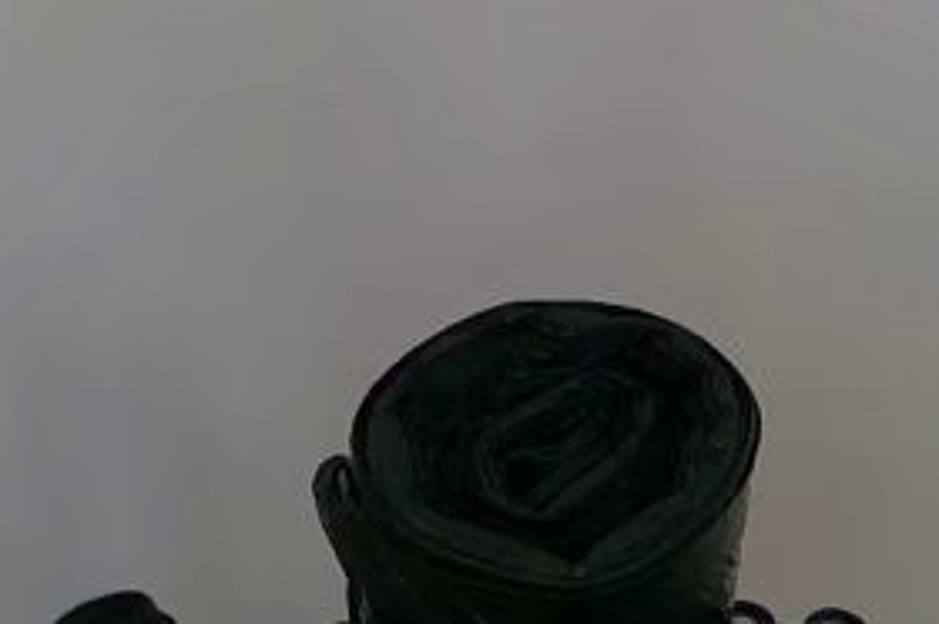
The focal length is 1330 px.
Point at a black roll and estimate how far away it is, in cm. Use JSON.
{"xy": [531, 508], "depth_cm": 12.2}
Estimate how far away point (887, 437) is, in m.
0.43
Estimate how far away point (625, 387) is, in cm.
13.6
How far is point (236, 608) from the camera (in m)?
0.57
